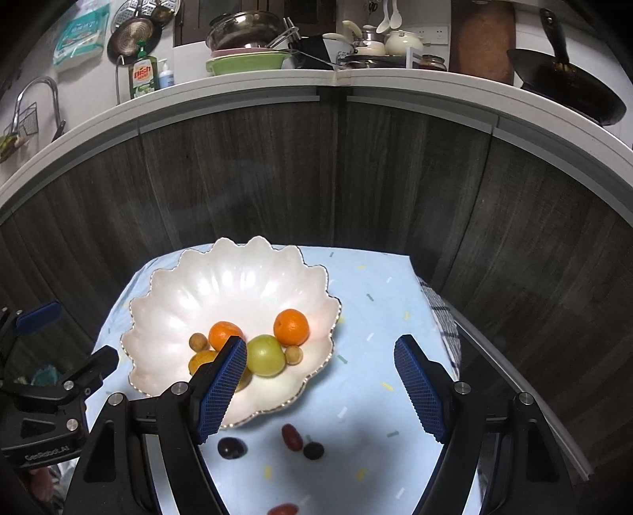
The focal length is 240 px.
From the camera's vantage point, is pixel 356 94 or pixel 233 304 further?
pixel 356 94

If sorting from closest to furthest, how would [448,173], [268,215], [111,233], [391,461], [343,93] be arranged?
[391,461], [448,173], [111,233], [343,93], [268,215]

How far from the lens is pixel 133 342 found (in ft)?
0.766

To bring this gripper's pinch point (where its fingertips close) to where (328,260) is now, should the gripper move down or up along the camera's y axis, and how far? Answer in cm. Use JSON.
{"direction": "up", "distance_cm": 5.8}

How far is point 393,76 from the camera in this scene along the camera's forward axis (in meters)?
0.298

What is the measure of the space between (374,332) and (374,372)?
60 mm

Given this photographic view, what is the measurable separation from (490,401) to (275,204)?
58.5 cm

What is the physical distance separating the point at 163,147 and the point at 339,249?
0.411m

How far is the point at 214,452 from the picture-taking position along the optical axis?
19.7 centimetres

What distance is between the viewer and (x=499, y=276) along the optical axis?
299 millimetres

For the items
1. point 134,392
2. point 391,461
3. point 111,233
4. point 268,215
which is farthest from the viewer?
point 268,215

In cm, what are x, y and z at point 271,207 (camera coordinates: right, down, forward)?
(-11.8, -16.1, 57.8)

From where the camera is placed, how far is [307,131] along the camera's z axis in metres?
0.498

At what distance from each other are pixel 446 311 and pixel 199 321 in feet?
1.235

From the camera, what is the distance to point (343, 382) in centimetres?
27.1

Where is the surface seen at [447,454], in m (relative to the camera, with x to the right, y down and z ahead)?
(0.034, 0.048, 0.045)

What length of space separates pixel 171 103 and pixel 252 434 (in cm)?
53.0

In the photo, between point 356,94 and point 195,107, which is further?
point 356,94

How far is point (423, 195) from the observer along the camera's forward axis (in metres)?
0.387

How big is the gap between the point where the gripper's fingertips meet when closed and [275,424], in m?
0.174

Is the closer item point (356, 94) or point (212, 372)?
point (212, 372)

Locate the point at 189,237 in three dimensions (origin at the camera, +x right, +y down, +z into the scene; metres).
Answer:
(-0.305, -0.083, 0.508)

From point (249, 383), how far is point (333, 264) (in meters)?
0.244

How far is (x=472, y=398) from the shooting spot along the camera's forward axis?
0.207 feet

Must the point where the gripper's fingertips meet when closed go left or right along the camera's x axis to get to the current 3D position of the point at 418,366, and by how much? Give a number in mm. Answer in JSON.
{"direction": "right", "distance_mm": 38}

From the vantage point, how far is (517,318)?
0.283 metres

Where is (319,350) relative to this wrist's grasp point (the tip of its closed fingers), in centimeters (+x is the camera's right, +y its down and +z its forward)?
(-0.2, 4.9, 13.1)
